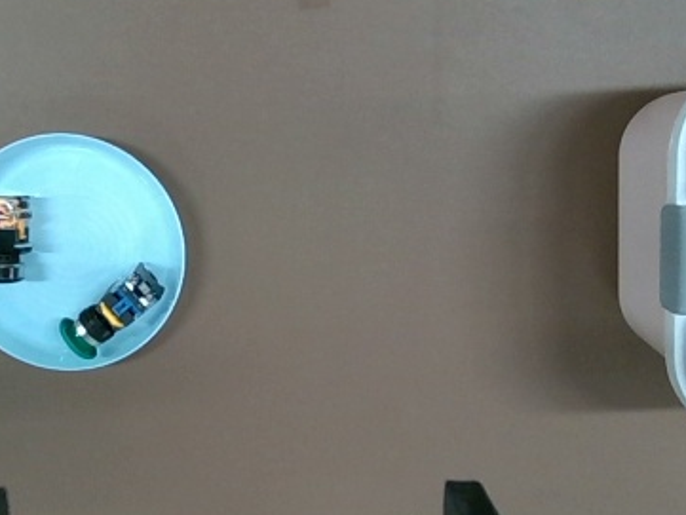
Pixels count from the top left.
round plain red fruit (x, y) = round plain red fruit not found
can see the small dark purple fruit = no
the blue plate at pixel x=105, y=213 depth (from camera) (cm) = 56.0
